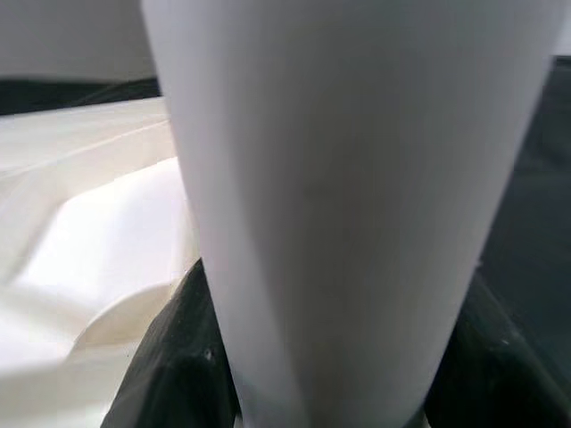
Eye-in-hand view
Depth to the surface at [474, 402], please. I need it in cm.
About 5.9 cm.
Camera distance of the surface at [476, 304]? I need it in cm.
About 6.1 cm.
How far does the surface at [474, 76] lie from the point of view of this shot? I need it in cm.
About 4.2 cm.
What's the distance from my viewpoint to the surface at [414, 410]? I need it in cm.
About 6.2 cm.
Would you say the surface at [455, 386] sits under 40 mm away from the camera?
No.
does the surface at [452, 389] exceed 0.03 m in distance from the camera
Yes.
